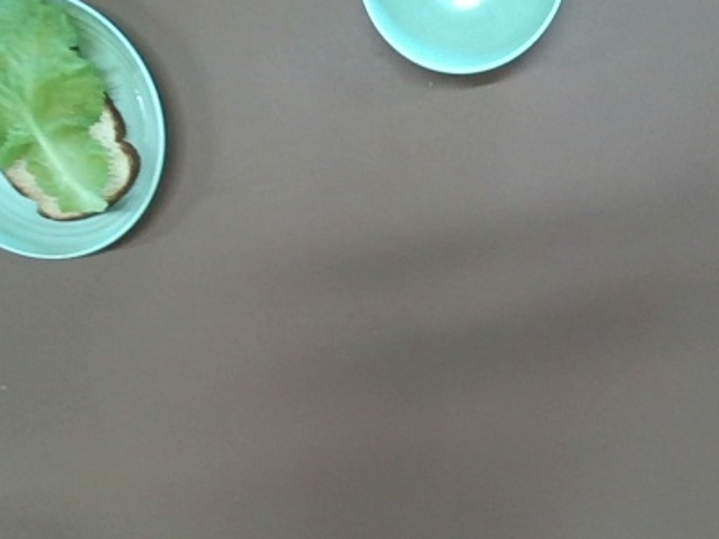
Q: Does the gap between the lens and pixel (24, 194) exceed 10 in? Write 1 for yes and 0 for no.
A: 1
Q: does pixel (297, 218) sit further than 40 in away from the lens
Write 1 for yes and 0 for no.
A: 0
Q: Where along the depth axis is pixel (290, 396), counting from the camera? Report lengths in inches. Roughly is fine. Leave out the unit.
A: 23
